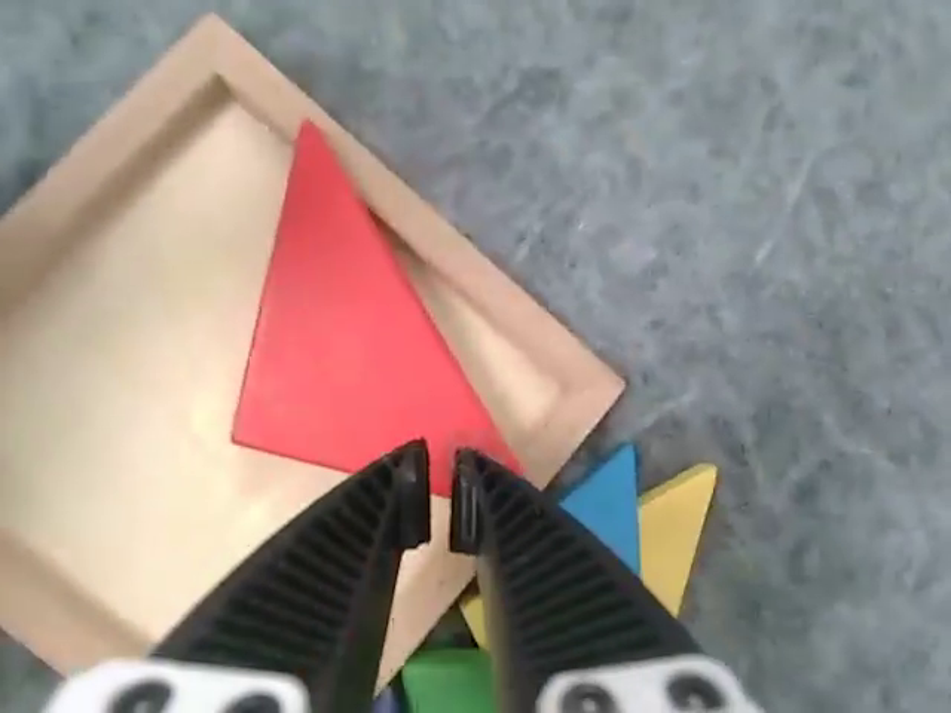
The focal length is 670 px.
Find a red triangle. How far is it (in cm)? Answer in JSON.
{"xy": [349, 349], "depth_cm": 14.2}
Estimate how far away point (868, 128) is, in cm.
17.8
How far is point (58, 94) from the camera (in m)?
0.150
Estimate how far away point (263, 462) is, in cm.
15.0
